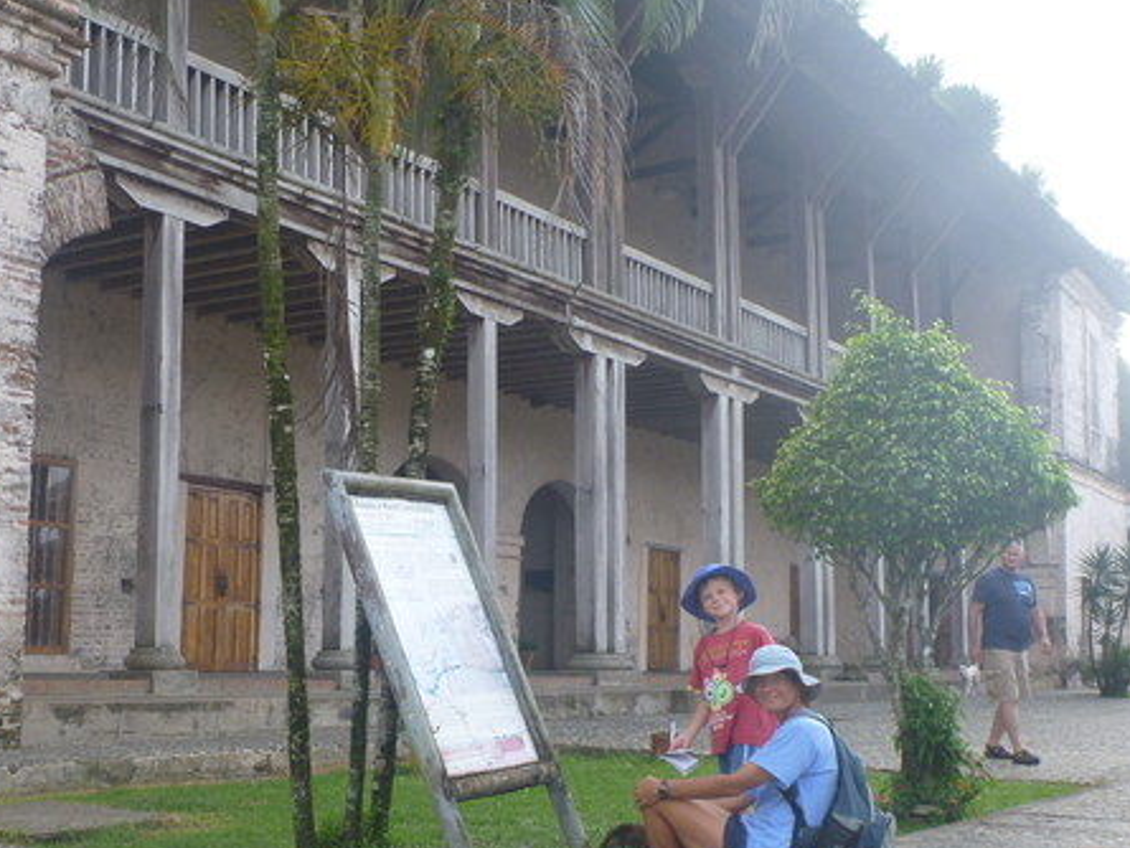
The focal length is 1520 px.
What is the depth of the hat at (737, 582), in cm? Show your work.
Edges: (681, 594), (757, 594)
Physical span ≈ 29.8 cm
Span in pixels = 757 - 681 = 76 px
Distance from the camera = focal length * physical span / span in pixels = 1520 * 29.8 / 76 = 596.0 cm
